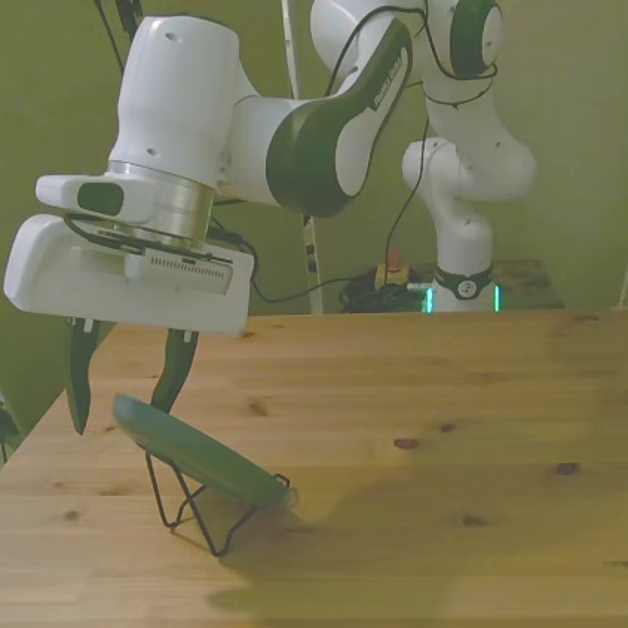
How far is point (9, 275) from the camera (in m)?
0.425
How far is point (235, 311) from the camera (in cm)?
55.0
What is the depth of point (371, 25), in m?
0.573
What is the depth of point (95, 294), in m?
0.456
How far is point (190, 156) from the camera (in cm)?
46.0
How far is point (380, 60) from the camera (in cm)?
54.3
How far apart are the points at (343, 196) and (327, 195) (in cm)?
1.7
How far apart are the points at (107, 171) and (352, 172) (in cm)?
19.7
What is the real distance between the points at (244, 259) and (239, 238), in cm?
2.1
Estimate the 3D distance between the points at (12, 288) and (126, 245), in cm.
8.7
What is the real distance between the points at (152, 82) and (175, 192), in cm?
8.1
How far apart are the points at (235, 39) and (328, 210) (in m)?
0.155
